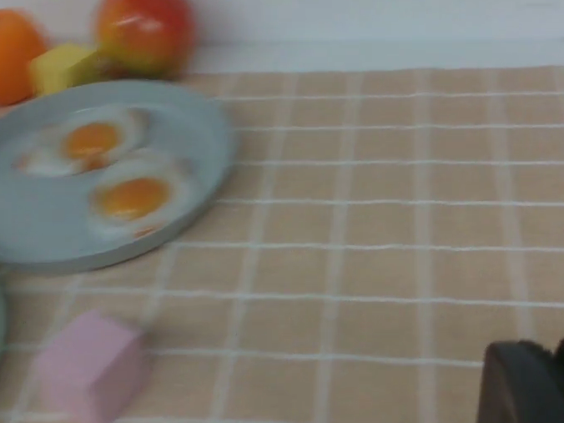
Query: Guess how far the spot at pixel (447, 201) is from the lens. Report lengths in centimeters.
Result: 45.3 cm
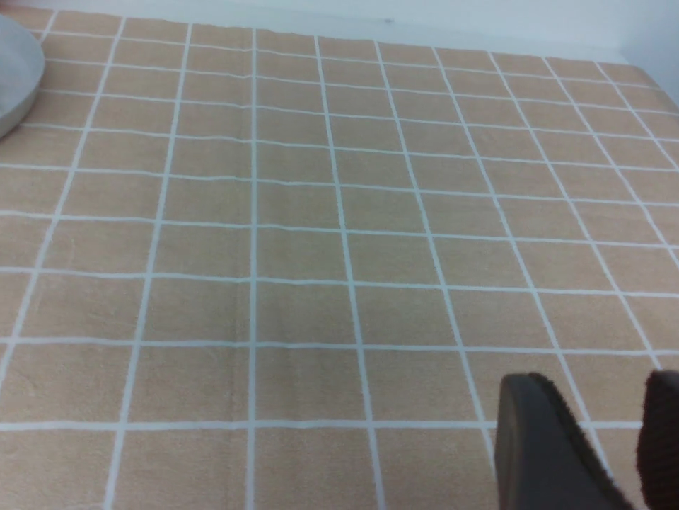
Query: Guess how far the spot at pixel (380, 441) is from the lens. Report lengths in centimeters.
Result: 25.1 cm
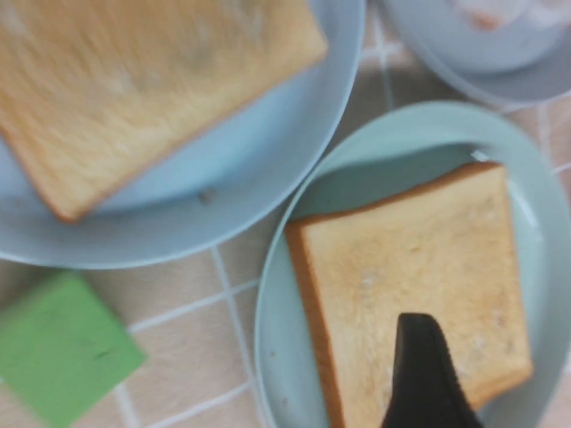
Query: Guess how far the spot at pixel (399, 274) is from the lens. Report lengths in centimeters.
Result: 22.9 cm
